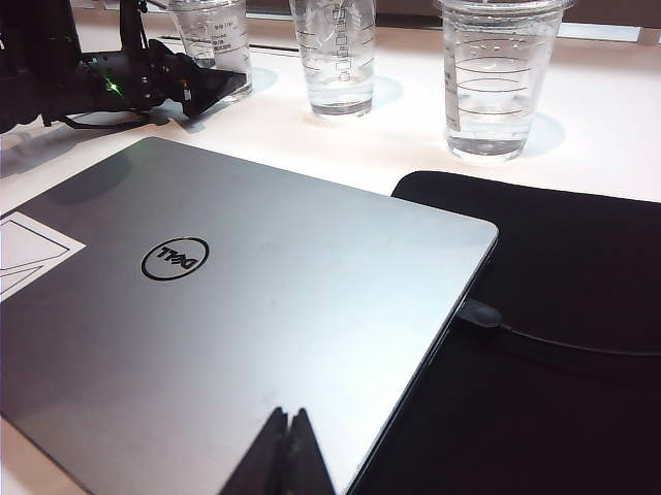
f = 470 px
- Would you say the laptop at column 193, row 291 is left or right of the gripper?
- It's left for the laptop at column 193, row 291.
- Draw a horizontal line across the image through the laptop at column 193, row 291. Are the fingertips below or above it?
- In the image, the fingertips are below the laptop at column 193, row 291.
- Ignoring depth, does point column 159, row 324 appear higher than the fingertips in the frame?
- Yes.
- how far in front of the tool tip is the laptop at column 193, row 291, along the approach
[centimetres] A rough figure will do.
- Approx. 15 cm.
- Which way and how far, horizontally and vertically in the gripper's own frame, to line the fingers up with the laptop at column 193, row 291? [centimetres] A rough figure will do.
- It's 7 cm left and 8 cm down.
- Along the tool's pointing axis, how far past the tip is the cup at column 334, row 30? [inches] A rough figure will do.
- 15 in more.
